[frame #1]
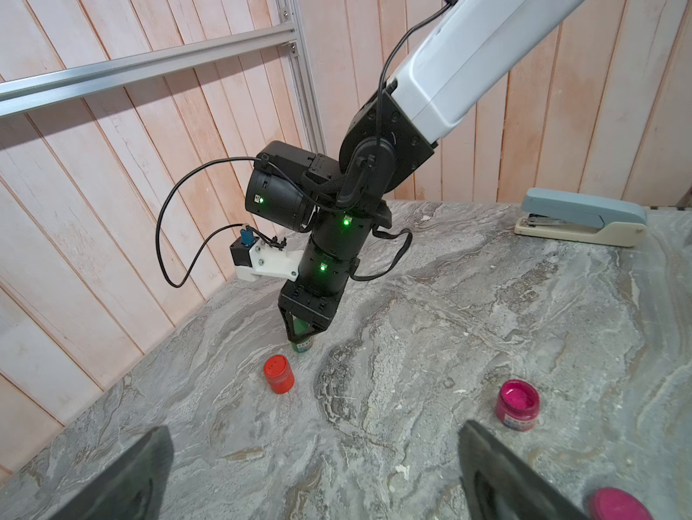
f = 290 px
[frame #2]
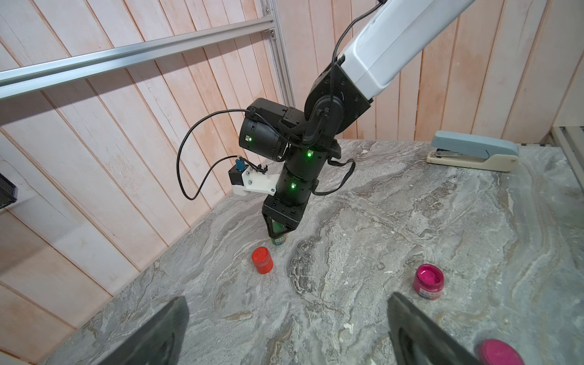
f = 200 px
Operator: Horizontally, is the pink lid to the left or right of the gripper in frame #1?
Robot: Right
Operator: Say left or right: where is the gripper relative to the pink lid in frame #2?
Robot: Left
